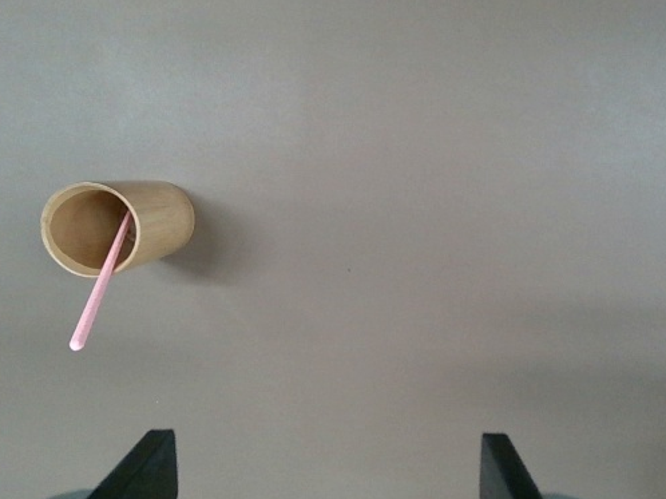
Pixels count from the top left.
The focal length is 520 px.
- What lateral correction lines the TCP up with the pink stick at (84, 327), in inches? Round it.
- left 7 in
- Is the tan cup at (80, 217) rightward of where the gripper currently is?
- no
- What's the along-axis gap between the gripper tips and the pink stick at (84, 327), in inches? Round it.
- approximately 8 in
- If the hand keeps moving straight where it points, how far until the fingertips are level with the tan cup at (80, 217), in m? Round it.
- approximately 0.31 m
